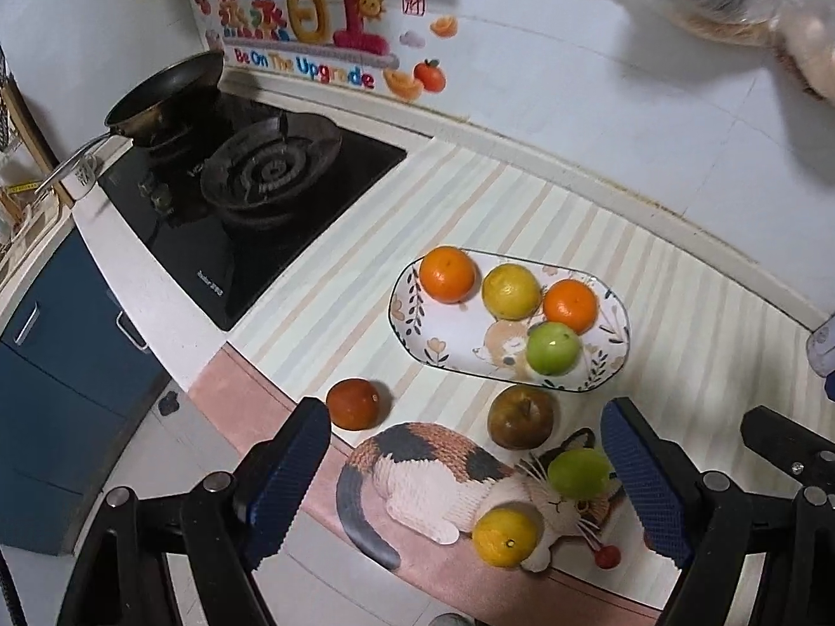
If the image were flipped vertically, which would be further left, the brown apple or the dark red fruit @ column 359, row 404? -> The dark red fruit
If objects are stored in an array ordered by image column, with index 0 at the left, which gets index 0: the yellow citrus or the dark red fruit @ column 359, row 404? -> The dark red fruit
